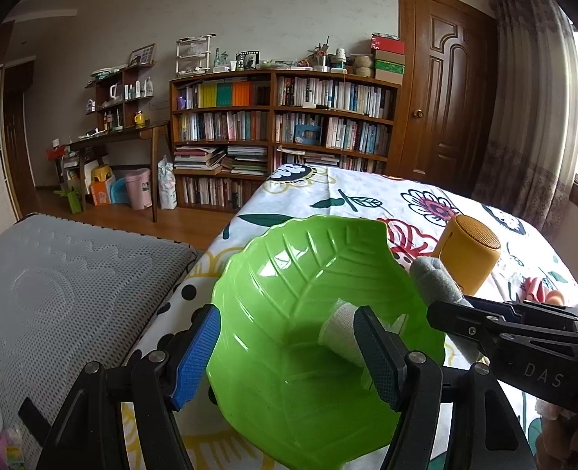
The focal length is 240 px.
(1) Is it the case that the white cloth roll @ (342, 332) is closer to the camera than the spot at pixel (187, 176)?
A: Yes
B: No
Solution: A
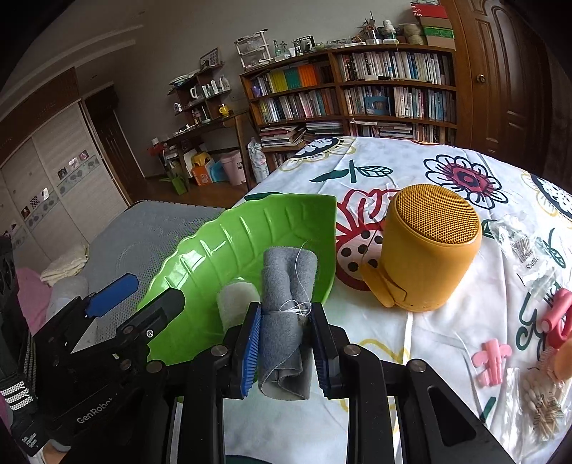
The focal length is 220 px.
(2) Is it the case that the green leaf-shaped dish @ (232, 246) is closer to the camera than the yellow speaker @ (429, 246)?
A: No
B: Yes
Solution: A
